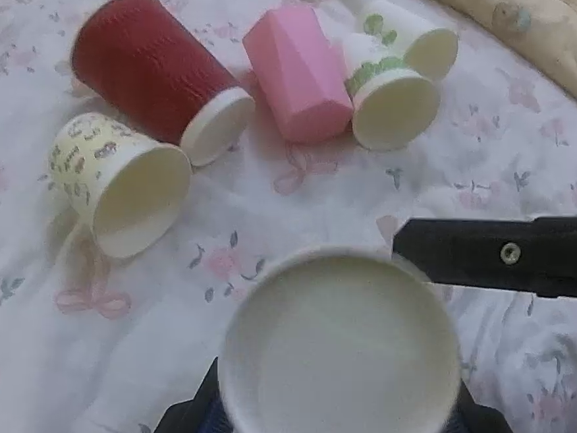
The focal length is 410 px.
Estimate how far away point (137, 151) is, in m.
0.178
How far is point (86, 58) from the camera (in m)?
0.214
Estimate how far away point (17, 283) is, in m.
0.196
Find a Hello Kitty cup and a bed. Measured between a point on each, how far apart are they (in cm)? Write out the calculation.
Hello Kitty cup: pixel (339, 366), depth ≈ 7.9 cm
Bed: pixel (2, 345), depth ≈ 17.8 cm
Gap in the image plane ≈ 19.9 cm
Depth gap = 17.8 - 7.9 = 9.9 cm
Straight-line distance = √(gap in the image plane² + depth gap²) = √(19.9² + 9.9²) = 22.2 cm
